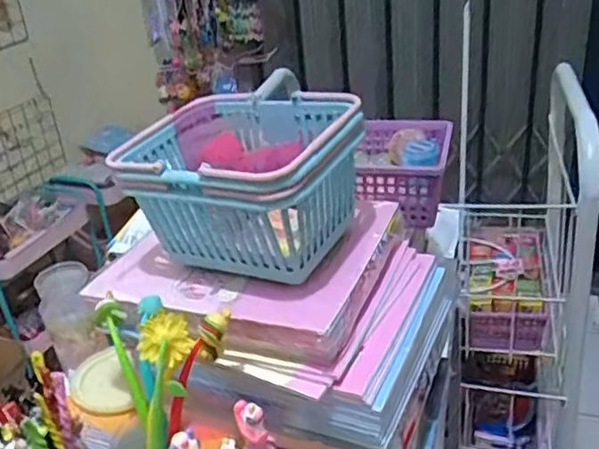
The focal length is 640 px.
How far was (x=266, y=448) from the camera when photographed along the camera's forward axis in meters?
0.393

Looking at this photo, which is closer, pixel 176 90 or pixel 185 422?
pixel 185 422

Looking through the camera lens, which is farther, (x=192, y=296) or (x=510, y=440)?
(x=510, y=440)

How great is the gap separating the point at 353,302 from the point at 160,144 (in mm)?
192

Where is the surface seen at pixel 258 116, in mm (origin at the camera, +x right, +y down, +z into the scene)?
(-33, -85, 506)

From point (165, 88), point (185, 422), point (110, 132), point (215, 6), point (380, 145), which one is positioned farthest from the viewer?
point (110, 132)

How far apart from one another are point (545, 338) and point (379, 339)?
556mm

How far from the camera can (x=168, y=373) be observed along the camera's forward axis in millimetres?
402

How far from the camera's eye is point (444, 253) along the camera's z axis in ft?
3.442

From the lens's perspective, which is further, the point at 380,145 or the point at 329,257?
the point at 380,145

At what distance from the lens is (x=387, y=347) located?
1.553ft

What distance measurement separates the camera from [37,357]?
0.438 meters

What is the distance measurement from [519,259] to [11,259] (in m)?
1.347

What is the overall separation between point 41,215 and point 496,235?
1294mm

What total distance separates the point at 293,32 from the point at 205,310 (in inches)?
67.70

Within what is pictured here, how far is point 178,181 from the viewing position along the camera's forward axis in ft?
1.368

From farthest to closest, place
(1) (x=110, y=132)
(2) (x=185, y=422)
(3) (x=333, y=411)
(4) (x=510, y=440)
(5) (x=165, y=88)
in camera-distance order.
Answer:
(1) (x=110, y=132) → (5) (x=165, y=88) → (4) (x=510, y=440) → (2) (x=185, y=422) → (3) (x=333, y=411)

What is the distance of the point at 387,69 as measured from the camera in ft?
6.709

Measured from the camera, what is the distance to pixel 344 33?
6.586 ft

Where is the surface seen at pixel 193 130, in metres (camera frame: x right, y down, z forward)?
(-0.084, -0.075, 0.510)

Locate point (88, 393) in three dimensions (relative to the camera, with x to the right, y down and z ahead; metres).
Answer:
(-0.181, 0.145, 0.550)

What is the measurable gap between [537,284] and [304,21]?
4.248 feet

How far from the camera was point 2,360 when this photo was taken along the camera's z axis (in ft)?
6.078
